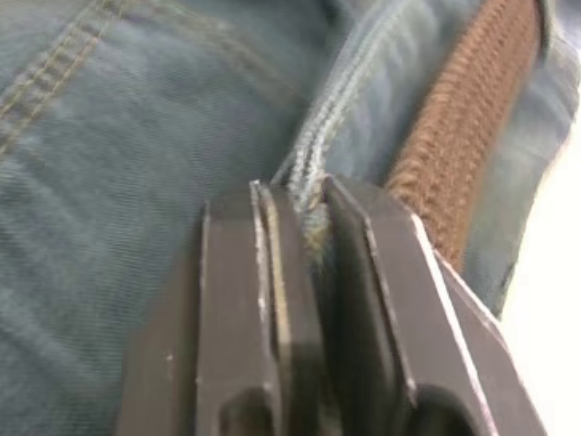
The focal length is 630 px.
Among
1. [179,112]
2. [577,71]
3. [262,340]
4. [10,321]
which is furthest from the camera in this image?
[577,71]

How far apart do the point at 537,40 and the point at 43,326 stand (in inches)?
6.58

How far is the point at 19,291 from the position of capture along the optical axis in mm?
104

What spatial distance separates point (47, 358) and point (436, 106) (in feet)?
0.285

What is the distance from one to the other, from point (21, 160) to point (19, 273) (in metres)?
0.024

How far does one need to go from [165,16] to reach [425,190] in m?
0.088

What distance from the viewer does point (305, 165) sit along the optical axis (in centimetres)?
9.6

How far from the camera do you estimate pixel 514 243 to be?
0.650ft

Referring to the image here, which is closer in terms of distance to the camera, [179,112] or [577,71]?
[179,112]

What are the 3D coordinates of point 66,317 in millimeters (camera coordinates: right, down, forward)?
(-38, 17, 105)

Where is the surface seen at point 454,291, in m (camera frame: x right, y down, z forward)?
(0.017, 0.008, 0.068)

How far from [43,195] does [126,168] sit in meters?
0.019

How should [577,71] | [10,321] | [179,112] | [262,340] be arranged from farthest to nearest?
[577,71], [179,112], [10,321], [262,340]

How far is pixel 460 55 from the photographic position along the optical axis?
146mm

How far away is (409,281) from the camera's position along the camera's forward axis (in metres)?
0.067

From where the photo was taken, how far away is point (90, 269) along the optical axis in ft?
0.368

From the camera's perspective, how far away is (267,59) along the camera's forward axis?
0.561ft

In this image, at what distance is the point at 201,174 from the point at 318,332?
0.078 metres

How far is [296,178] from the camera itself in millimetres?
94

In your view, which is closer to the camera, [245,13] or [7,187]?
[7,187]

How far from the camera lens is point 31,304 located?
10.4cm

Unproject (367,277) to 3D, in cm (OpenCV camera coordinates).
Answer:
(0.8, 0.6, 6.8)
